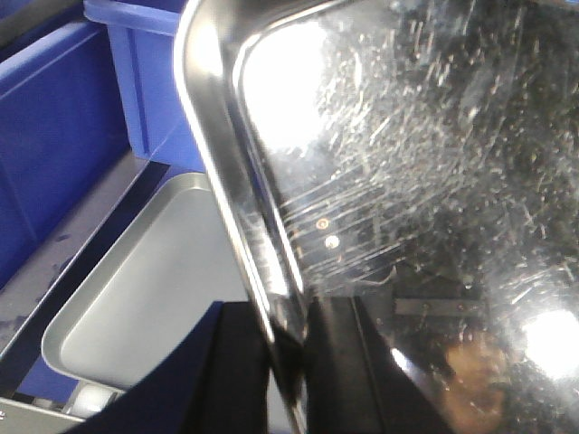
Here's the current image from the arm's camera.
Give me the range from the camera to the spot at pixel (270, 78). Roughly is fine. 14 centimeters
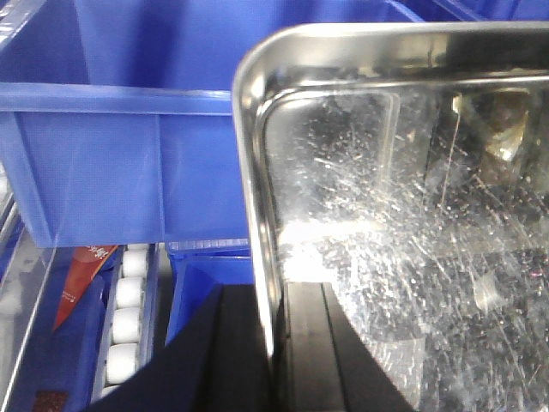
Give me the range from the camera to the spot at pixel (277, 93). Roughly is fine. 20 centimeters
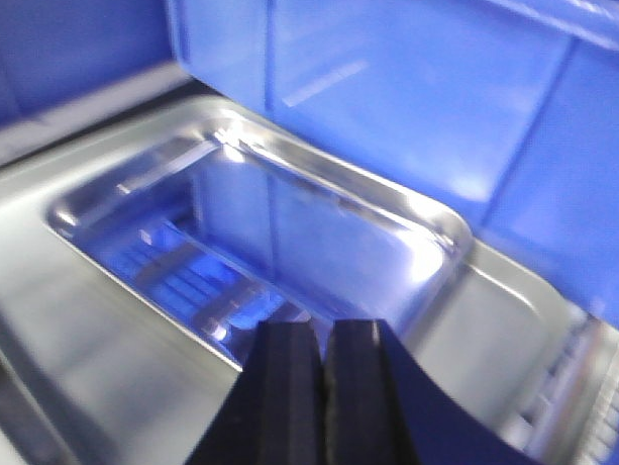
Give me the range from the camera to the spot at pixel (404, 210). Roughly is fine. 37 centimeters
